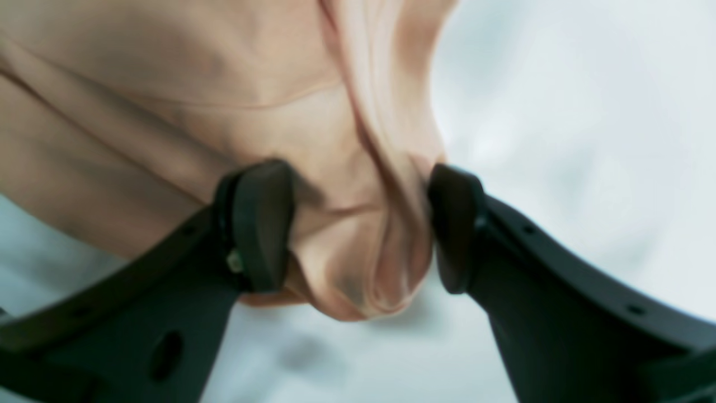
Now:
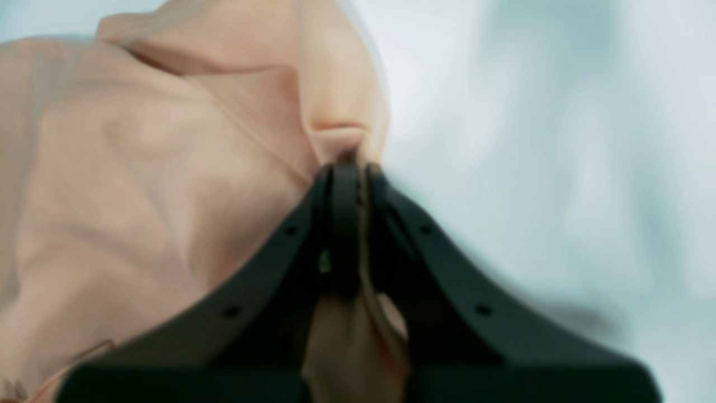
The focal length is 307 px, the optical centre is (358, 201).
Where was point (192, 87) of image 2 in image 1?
out of view
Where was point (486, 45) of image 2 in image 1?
out of view
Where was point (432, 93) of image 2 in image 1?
out of view
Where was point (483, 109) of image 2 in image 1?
out of view
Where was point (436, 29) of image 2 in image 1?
out of view
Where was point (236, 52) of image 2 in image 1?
out of view
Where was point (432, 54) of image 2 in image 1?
out of view
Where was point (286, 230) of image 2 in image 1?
on the gripper
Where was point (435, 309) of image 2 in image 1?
on the gripper
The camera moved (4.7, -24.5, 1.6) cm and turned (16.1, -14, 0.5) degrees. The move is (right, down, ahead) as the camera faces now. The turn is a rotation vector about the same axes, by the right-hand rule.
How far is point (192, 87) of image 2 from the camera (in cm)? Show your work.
Same point in image 1: out of view, so can't triangulate
Estimated depth ≈ 14.1 cm
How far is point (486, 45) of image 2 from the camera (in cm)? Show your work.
Same point in image 1: out of view, so can't triangulate
Estimated depth ≈ 12.1 cm
